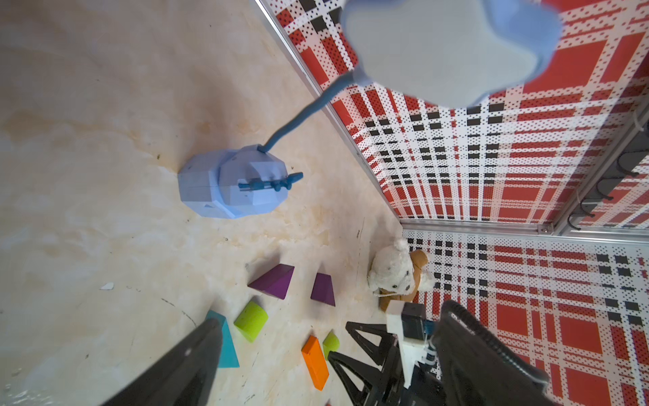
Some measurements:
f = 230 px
Is the breadth of the lime-green block at (251, 320) smaller than 1 centimeter? Answer yes or no. -> No
Check which of the teal triangle and the orange bar is farther from the camera. -> The orange bar
